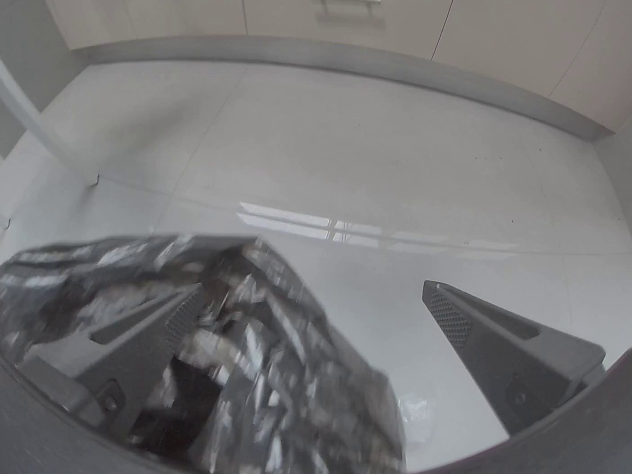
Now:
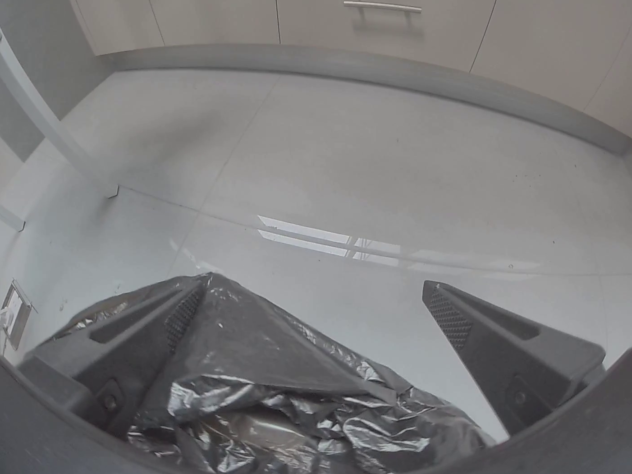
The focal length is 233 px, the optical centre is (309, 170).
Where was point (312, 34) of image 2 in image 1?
[277, 25]
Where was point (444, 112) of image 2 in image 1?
[407, 97]
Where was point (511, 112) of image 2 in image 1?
[475, 97]
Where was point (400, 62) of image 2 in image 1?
[364, 50]
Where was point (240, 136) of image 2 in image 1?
[210, 125]
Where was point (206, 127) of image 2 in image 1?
[178, 117]
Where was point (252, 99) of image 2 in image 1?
[222, 89]
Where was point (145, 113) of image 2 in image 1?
[120, 106]
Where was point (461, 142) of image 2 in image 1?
[422, 126]
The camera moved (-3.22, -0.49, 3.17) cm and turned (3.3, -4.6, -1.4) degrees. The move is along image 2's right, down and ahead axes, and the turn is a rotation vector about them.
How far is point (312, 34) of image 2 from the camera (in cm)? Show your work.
Match in image 1: (277, 25)
Lens distortion: too large to triangulate
Estimated depth ≈ 49.0 cm
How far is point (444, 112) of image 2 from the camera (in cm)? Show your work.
Match in image 1: (407, 97)
Lens distortion: too large to triangulate
Estimated depth ≈ 53.4 cm
